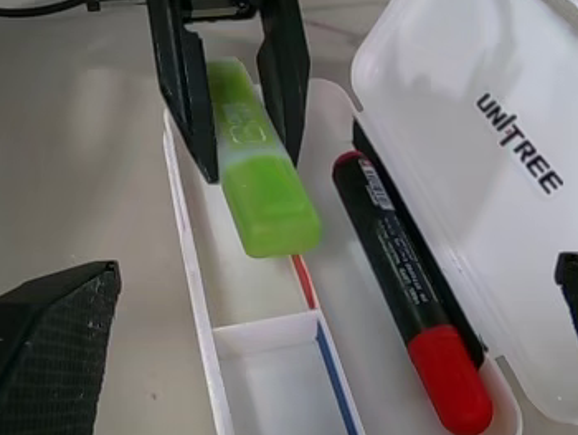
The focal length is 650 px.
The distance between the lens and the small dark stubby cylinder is 19 cm.
